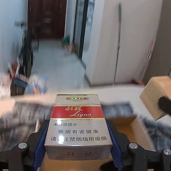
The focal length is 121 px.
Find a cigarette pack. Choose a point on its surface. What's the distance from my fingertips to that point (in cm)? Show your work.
Where the fingertips would meet: at (77, 122), depth ~ 13.1 cm
Cigarette pack: at (78, 125), depth ~ 10.6 cm
Ahead = object depth - fingertip depth = 10.6 - 13.1 = -2.5 cm
Right of the fingertips ~ 0.1 cm
Down from the fingertips ~ -0.3 cm
Total distance = sqrt(ahead**2 + right**2 + down**2) = sqrt((-2.5)**2 + 0.1**2 + (-0.3)**2) = 2.5 cm
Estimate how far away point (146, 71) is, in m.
1.75
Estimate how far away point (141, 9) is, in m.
1.13
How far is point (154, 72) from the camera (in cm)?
156.9
